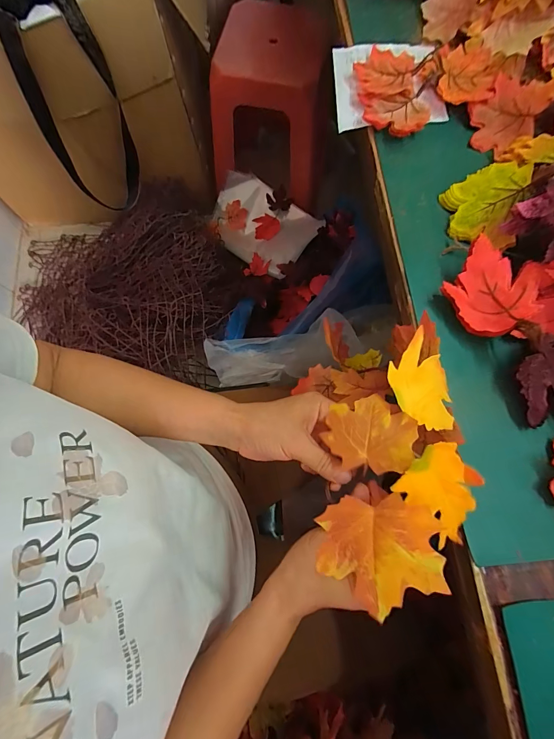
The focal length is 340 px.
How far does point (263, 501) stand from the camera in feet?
1.773

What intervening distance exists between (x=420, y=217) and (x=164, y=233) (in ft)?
2.742

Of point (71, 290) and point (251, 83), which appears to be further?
point (71, 290)

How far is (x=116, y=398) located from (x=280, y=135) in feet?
4.385

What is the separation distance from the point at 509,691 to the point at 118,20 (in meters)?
1.123

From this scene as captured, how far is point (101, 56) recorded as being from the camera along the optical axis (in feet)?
2.302

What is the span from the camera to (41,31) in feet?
2.080

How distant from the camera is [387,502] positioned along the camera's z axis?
0.254 meters

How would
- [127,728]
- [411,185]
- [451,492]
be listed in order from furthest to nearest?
[411,185] > [451,492] > [127,728]

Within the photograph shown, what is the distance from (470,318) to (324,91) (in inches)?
34.16

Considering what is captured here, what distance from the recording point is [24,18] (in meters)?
0.611

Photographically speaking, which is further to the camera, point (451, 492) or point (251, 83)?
point (251, 83)

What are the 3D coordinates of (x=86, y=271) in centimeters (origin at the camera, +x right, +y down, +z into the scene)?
(-56.9, -28.9, 99.9)

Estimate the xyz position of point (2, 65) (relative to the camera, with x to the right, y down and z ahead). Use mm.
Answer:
(-556, -612, 684)

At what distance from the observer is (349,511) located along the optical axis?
267mm

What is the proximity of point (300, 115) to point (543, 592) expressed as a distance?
110.1 cm

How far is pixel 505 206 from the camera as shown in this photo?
376mm

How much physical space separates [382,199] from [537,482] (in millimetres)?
354

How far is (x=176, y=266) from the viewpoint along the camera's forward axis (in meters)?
1.003

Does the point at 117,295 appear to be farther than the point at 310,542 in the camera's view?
Yes

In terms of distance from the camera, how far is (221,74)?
854 mm

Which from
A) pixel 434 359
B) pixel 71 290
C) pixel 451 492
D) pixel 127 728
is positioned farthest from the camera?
pixel 71 290

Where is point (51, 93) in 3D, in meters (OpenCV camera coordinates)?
(-0.490, -0.597, 0.736)
